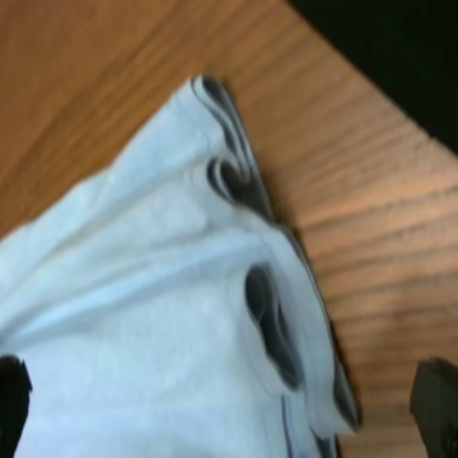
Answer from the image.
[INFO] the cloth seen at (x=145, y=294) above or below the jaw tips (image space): above
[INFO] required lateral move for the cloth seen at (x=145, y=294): left
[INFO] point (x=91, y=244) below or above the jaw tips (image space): above
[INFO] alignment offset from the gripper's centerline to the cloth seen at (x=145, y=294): 4 cm left, 5 cm down
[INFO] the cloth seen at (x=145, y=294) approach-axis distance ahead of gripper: 10 cm
